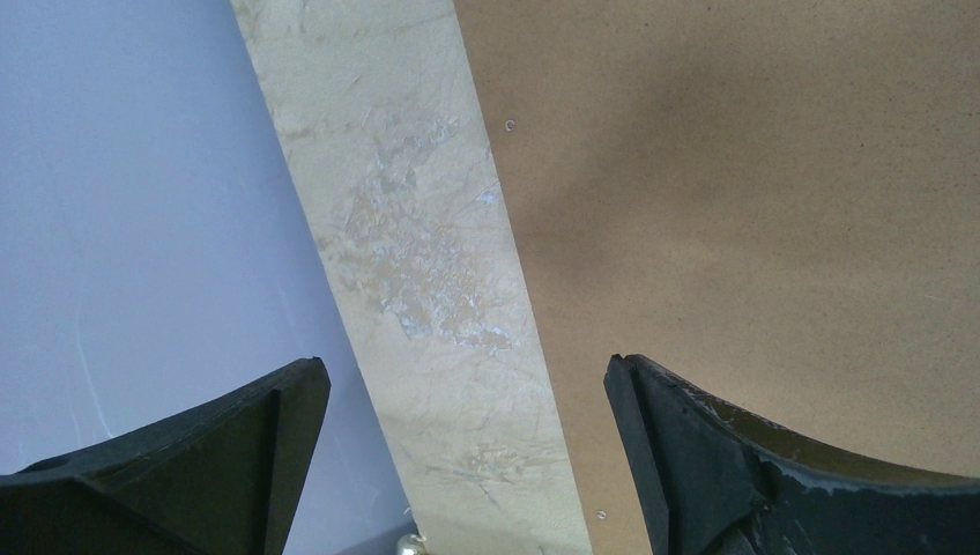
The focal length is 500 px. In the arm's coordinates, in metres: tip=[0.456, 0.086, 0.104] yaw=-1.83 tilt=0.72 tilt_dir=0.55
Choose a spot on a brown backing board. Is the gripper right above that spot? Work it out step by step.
Brown backing board: pixel (736, 155)
Where the gripper would land: (581, 283)
Gap right in the picture ~ 0.053 m
Gap up in the picture ~ 0.058 m
Picture right, in the arm's axes = (cos(yaw), sin(yaw)) = (cos(-1.83), sin(-1.83)) = (-0.256, -0.967)
Picture up, in the arm's axes = (-sin(yaw), cos(yaw)) = (0.967, -0.256)
Move = gap right * picture right + gap up * picture up = 0.053 * (-0.256, -0.967) + 0.058 * (0.967, -0.256) = (0.043, -0.066) m
Target = tip + move = (0.456, 0.086) + (0.043, -0.066) = (0.499, 0.020) m
Distance to move = sqrt(0.043**2 + (-0.066)**2) = 0.079 m
Lined up (within 0.02 m)? 0.079 >= 0.02, so no
